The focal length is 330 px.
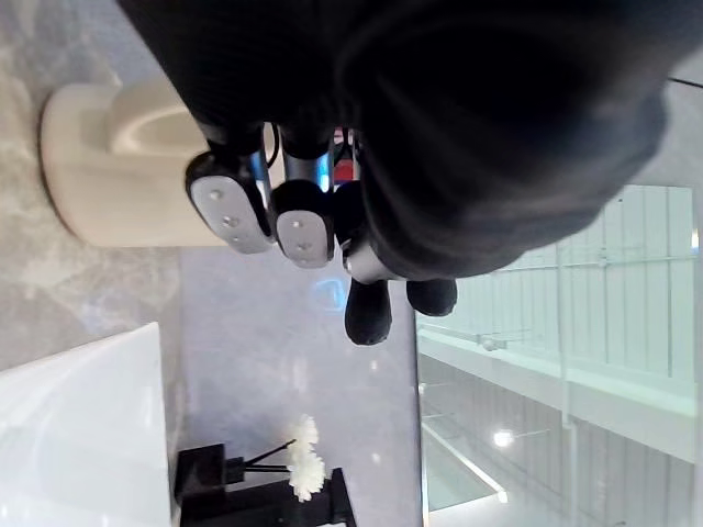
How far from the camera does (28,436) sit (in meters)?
0.125

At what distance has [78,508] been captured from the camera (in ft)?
0.514

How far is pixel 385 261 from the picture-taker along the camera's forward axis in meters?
0.088

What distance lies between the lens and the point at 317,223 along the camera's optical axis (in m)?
0.099

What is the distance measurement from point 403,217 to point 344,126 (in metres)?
0.026

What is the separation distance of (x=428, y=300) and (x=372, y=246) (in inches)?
1.67

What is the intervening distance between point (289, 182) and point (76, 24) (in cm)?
19.0

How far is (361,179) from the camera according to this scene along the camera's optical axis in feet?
0.240

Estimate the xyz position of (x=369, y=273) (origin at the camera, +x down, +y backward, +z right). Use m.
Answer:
(-0.001, -0.103, 0.003)

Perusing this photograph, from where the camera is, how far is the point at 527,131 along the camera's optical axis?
47 millimetres

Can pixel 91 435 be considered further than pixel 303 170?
Yes

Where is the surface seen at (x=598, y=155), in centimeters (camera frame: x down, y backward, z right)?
(-1.8, -4.8, 3.5)

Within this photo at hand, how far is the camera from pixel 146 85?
0.142 meters

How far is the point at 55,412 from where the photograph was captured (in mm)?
141

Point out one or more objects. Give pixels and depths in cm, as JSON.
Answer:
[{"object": "cream cup", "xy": [109, 164], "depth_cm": 14.8}]

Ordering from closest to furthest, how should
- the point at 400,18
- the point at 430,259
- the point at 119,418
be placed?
the point at 400,18 → the point at 430,259 → the point at 119,418

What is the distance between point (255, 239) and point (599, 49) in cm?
10.6

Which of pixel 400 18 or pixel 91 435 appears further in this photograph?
pixel 91 435
